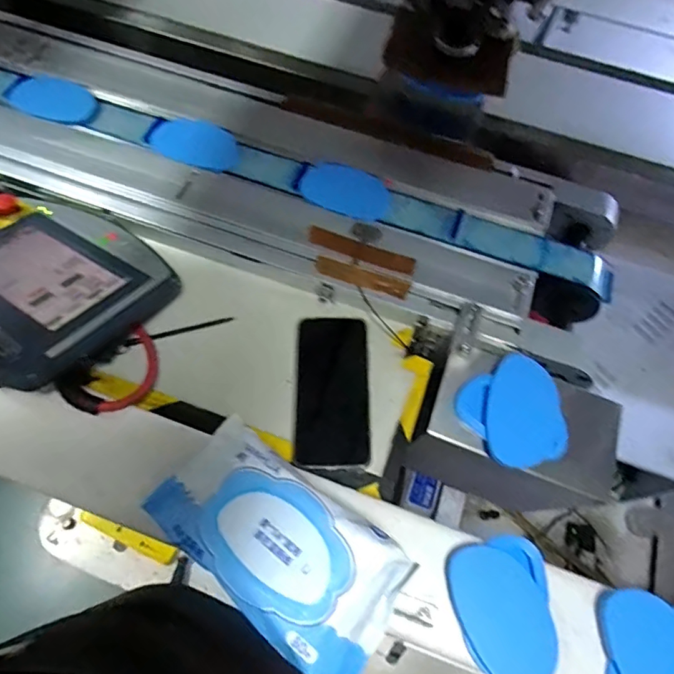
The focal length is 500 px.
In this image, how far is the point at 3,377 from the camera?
417mm

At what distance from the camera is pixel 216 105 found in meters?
0.65

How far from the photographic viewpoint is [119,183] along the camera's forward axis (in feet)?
1.94

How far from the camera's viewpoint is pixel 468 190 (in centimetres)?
61.6

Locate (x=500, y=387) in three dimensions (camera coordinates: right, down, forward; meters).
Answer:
(0.159, 0.049, 0.485)

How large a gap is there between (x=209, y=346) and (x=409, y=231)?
0.871ft

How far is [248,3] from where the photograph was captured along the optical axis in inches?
31.89

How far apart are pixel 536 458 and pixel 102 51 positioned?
72.6 cm

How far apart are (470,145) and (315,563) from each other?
1.774 feet

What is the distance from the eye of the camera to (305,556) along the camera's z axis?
1.193 feet

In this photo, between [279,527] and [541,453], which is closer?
[279,527]

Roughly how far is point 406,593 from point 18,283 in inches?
18.18

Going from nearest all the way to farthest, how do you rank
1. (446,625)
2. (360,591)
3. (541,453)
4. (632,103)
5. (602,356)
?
1. (360,591)
2. (446,625)
3. (541,453)
4. (632,103)
5. (602,356)

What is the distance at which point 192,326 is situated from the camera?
1.825 feet

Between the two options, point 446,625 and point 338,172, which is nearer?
point 446,625

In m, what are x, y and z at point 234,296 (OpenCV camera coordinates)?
(-0.116, -0.046, 0.564)

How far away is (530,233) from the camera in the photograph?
1.942 feet

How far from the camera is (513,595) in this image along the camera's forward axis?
407 mm

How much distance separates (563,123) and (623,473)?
0.83 metres

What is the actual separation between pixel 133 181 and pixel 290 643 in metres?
0.51

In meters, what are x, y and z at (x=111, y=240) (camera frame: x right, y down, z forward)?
(-0.247, -0.105, 0.545)

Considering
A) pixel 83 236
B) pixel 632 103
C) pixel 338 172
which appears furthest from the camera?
pixel 632 103
